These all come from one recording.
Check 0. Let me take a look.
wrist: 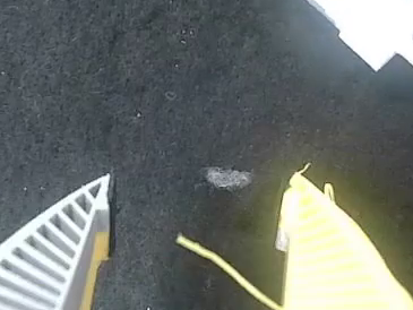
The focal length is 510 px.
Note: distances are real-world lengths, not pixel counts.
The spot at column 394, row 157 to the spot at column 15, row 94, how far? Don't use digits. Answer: Thirteen centimetres.
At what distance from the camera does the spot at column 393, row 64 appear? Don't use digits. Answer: Seventeen centimetres.
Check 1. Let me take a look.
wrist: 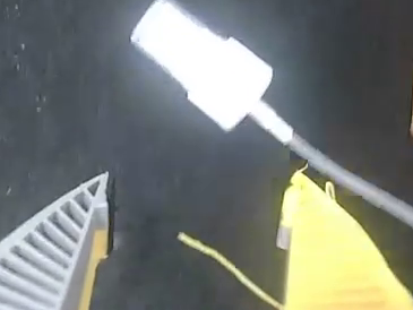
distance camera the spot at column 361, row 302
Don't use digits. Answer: Nine centimetres.
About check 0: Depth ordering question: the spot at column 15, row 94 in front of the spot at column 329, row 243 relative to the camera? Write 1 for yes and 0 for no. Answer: 0
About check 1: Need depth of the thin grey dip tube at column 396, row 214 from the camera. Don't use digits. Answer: Eighteen centimetres.
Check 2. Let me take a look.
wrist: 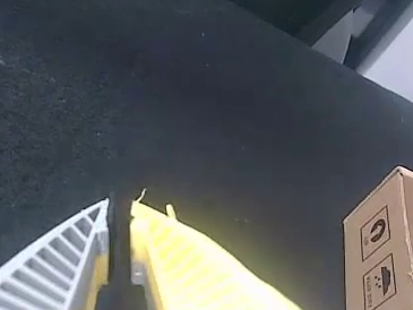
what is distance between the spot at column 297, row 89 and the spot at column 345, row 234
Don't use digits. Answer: Thirteen centimetres.
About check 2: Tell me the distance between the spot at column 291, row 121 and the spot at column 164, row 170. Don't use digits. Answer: Twelve centimetres.
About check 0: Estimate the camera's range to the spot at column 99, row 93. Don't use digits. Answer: Seventeen centimetres.
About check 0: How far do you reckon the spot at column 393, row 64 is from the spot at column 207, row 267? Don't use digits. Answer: Nine centimetres.
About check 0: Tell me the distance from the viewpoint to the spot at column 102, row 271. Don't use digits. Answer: Sixteen centimetres.
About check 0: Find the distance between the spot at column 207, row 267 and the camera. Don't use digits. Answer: Sixteen centimetres.
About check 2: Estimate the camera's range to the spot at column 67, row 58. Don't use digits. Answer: Thirty-one centimetres.
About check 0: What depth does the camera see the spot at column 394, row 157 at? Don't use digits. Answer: Seventeen centimetres.
